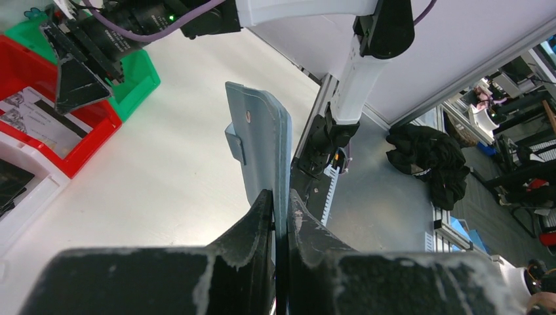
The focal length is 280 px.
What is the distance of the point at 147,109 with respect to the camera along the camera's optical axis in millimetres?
537

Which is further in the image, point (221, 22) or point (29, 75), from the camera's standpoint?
point (29, 75)

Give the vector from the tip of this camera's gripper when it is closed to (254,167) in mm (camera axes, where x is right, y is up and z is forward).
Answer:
(-14, 13, 16)

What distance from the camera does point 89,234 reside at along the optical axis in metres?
0.407

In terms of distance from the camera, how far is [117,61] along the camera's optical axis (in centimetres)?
36.7

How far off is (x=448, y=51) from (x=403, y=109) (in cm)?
21.9

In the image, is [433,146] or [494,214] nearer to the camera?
[433,146]

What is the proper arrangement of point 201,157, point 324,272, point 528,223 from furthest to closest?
point 528,223 > point 201,157 > point 324,272

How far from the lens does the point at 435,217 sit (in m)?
0.890

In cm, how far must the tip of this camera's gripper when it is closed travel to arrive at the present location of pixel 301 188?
50.7

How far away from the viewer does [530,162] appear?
3708 millimetres

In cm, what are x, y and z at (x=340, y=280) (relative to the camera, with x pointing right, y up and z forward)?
(0.7, -1.4, 3.2)

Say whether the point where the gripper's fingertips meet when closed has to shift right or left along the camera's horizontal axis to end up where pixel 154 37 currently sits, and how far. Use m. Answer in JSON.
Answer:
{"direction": "left", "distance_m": 0.160}

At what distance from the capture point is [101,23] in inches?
13.22

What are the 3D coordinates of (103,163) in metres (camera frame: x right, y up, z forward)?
(-0.290, -0.008, 0.458)

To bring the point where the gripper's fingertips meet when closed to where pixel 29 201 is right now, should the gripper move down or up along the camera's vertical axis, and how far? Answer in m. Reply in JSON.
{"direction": "down", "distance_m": 0.036}

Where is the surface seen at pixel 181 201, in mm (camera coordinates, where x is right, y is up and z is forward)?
(-178, -75, 497)

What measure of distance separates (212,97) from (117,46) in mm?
287

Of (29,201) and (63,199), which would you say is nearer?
(29,201)

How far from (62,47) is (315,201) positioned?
1.707 feet

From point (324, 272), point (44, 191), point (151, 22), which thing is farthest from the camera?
point (44, 191)

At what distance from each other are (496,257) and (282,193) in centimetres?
111.6

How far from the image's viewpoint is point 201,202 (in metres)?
0.516

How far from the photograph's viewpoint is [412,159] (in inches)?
34.20

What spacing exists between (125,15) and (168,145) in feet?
0.794

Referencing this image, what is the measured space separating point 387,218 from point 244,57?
1.889 feet

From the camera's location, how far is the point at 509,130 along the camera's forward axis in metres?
4.196
